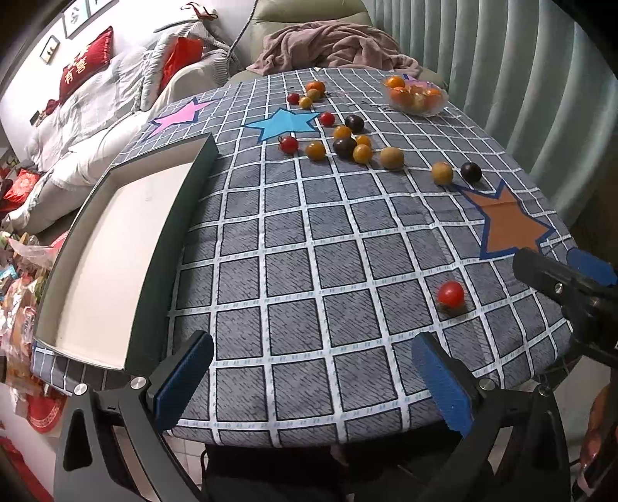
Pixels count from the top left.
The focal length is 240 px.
nearer to lens (the tabletop at (309, 270) / the blue star at (288, 122)) ... tabletop
nearer to lens (the dark fruit at (471, 172) / the dark-rimmed tray at (166, 247)) ... dark-rimmed tray
nearer to lens (the tan fruit at (442, 173) / the point at (342, 259)) ... point at (342, 259)
nearer to lens (the point at (353, 134) / the point at (223, 213)) ... point at (223, 213)
nearer to lens (the point at (292, 288) / the point at (432, 411)) ... point at (432, 411)
the point at (297, 368) range from camera (centimeters) ... 14
the point at (498, 383) depth (from camera) (centimeters) ... 11
